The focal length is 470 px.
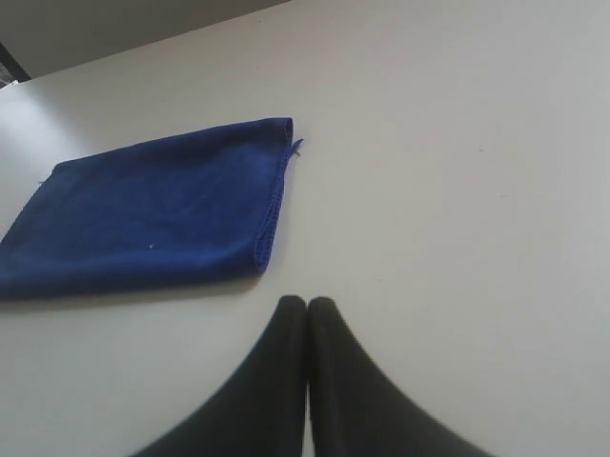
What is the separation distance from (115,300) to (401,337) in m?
0.221

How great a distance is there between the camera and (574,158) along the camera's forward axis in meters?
0.306

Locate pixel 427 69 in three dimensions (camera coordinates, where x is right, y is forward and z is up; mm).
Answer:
(113, 432, 129)

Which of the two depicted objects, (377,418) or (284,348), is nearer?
(377,418)

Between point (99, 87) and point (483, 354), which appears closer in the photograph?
point (483, 354)

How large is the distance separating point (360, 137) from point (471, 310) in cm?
18.6

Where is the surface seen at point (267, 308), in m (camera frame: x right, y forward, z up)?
(-0.024, 0.306, -0.065)

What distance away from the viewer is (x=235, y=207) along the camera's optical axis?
374mm

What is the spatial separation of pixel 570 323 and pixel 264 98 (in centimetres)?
35.9

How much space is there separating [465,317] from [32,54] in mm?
1169

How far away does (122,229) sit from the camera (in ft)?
1.330

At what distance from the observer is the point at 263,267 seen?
32.8 centimetres

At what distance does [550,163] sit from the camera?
0.310 metres

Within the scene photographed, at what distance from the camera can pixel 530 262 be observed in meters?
0.266

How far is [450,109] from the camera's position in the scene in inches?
15.04

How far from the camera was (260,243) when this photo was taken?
335 mm

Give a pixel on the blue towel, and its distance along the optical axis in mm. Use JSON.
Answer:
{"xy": [153, 204], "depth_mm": 417}

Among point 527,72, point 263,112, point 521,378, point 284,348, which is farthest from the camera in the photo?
point 263,112
